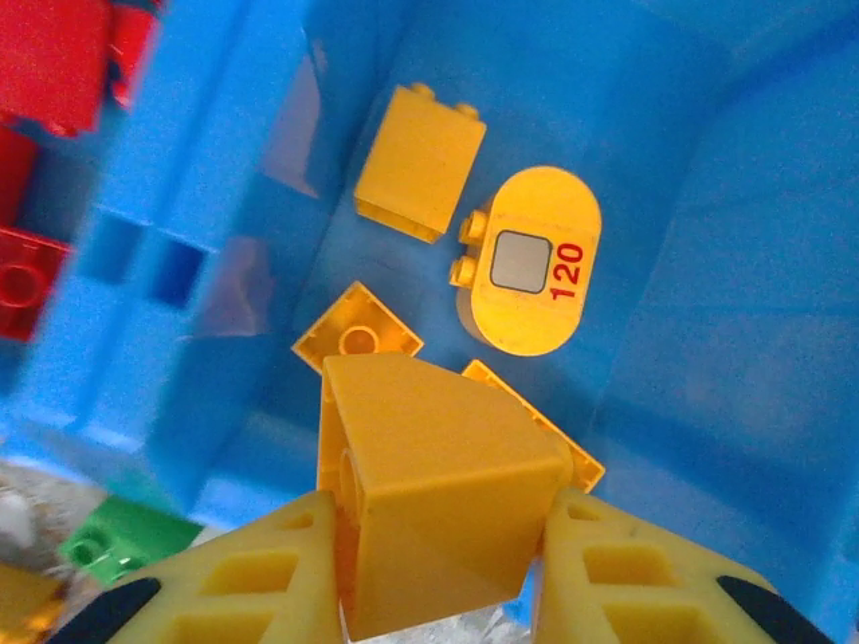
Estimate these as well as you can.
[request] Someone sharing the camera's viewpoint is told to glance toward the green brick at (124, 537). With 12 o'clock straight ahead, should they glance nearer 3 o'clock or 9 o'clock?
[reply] 9 o'clock.
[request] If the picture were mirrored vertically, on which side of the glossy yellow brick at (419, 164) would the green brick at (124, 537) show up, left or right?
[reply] Left.
